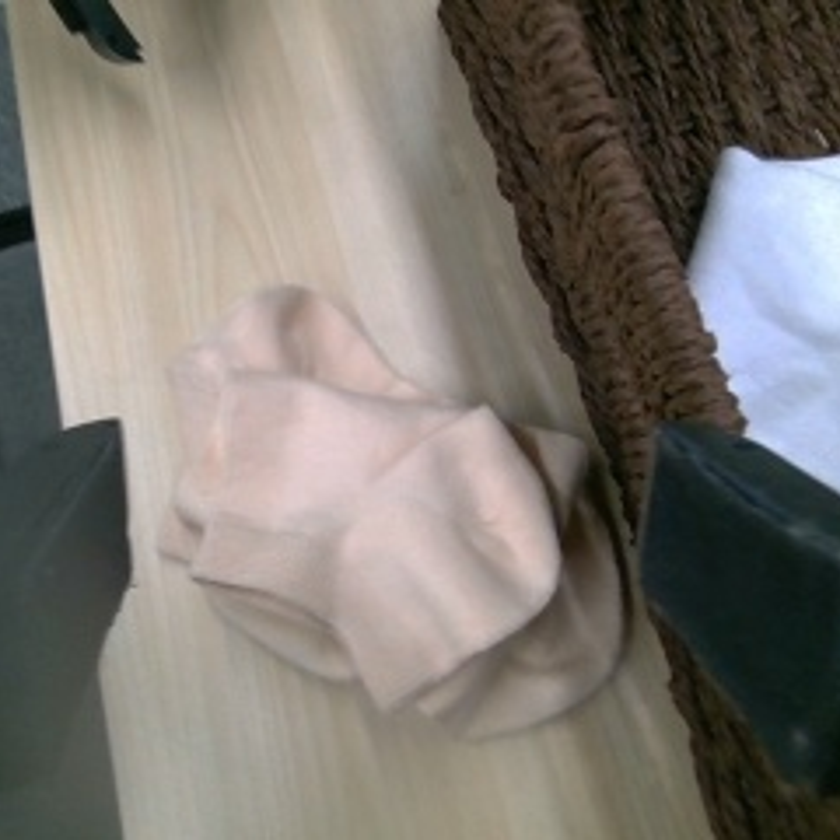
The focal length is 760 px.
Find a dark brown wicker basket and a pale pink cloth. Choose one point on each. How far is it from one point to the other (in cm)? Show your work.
Dark brown wicker basket: at (698, 89), depth ≈ 23.5 cm
Pale pink cloth: at (386, 533), depth ≈ 19.0 cm
Gap across the image ≈ 16.6 cm
Depth gap = 23.5 - 19.0 = 4.5 cm
Straight-line distance = √(gap across the image² + depth gap²) = √(16.6² + 4.5²) = 17.2 cm
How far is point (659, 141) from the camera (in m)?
0.232
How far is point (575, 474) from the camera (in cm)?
20.3
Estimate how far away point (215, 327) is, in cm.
23.3
